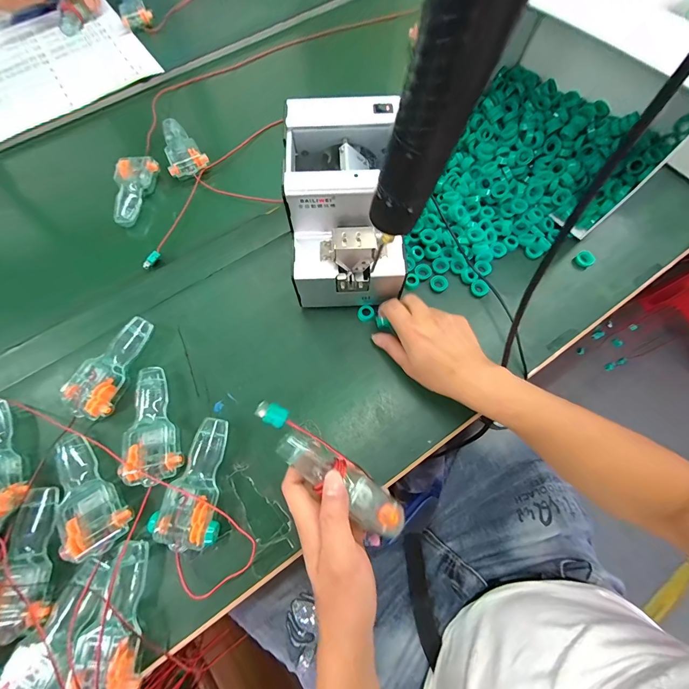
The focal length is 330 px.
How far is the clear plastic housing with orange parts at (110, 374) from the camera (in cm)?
39.6
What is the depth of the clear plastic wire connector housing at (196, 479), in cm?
35.1
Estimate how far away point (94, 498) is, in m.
0.33
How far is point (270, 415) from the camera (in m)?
0.28
